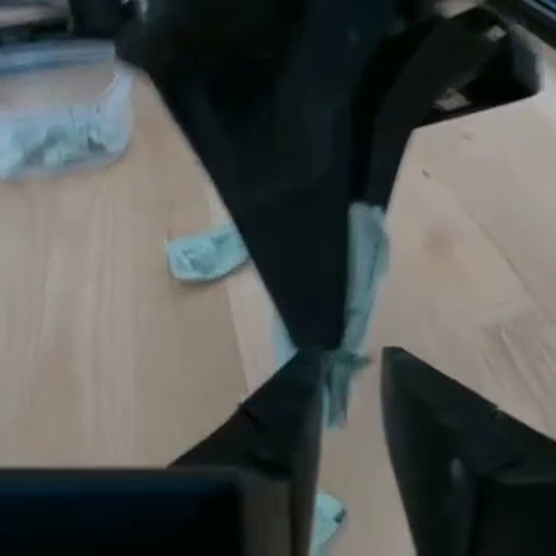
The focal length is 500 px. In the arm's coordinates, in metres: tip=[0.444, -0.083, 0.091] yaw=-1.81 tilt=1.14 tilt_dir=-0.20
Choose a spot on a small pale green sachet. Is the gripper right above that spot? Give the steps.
Small pale green sachet: at (363, 278)
Spot straight below the gripper: (351, 526)
Offset right in the picture ≈ 0.005 m
Offset up in the picture ≈ 0.019 m
Picture right, in the arm's axes = (cos(yaw), sin(yaw)) = (cos(-1.81), sin(-1.81)) = (-0.237, -0.972)
Picture up, in the arm's axes = (-sin(yaw), cos(yaw)) = (0.972, -0.237)
Move = offset right × picture right + offset up × picture up = 0.005 × (-0.237, -0.972) + 0.019 × (0.972, -0.237) = (0.017, -0.009) m
Goal = tip + move = (0.444, -0.083) + (0.017, -0.009) = (0.461, -0.092) m
Length of the move = √(0.017² + (-0.009)²) = 0.019 m
Lined up (within 0.02 m)? 0.019 < 0.02, so yes
